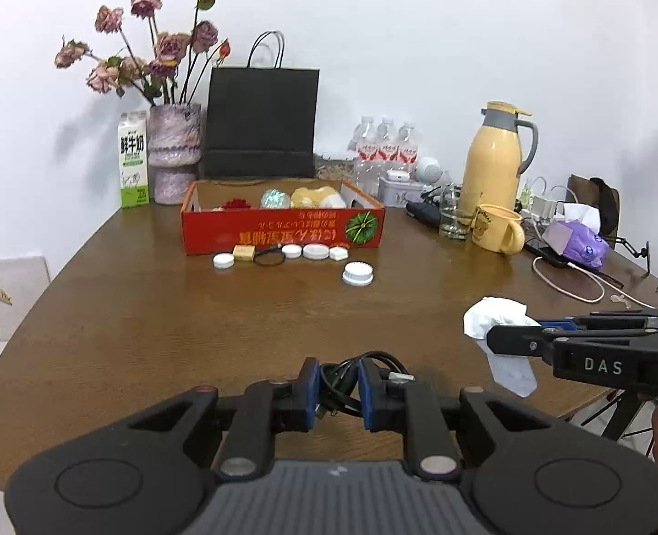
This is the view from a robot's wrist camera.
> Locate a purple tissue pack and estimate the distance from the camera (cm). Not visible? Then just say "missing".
(580, 244), 58.1 centimetres
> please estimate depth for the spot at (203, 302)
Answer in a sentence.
From the lens, the spot at (203, 302) is about 39.3 centimetres away.
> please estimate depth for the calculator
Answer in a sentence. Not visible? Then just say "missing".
missing
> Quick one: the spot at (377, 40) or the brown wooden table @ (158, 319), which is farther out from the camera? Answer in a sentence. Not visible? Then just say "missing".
Ranking the brown wooden table @ (158, 319) and the spot at (377, 40) by depth, the farther comes out as the spot at (377, 40).
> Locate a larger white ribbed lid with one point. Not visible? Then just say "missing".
(358, 273)
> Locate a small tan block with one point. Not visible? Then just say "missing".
(244, 252)
